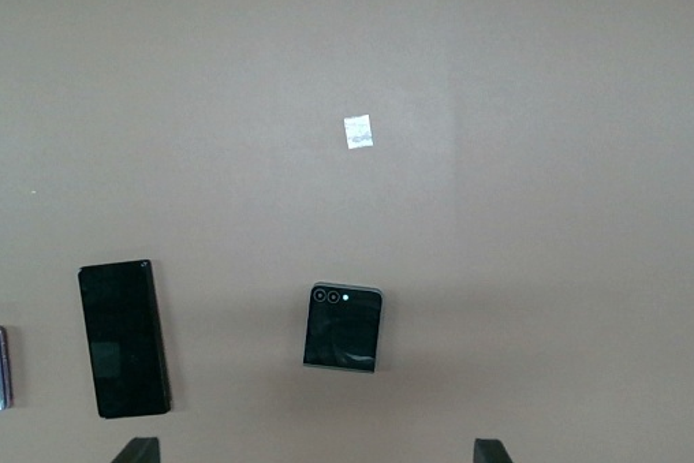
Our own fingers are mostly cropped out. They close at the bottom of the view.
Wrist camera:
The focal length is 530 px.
depth of the black flip phone seen at [118, 292]
Give it in inches.
=> 20.9 inches
quick check: the black flip phone seen at [118, 292] left or right of the tool tip
=> Left
